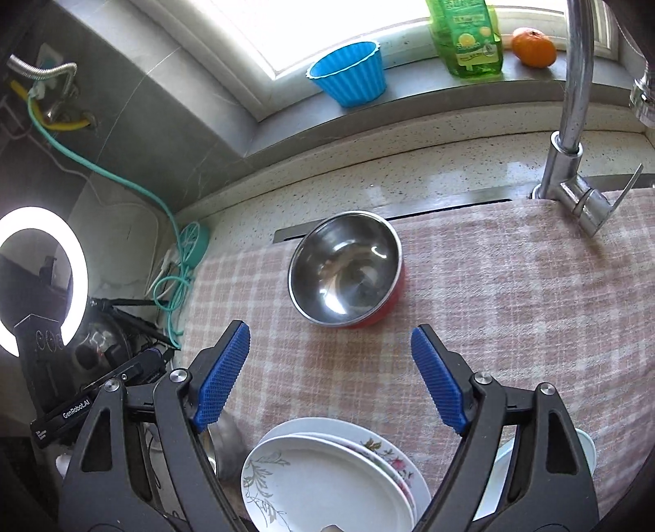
From where the picture was taken, pixel [210, 148] is about 15 in away.
The real-world distance between the blue ribbed cup at pixel [351, 73] and the plain steel bowl at pixel [227, 446] is approximately 19 in.
Of the blue ribbed cup at pixel [351, 73] and the pink checked cloth at pixel [511, 286], the one nearer the lens is the pink checked cloth.
The camera sees the plain steel bowl at pixel [227, 446] at a depth of 9 in.
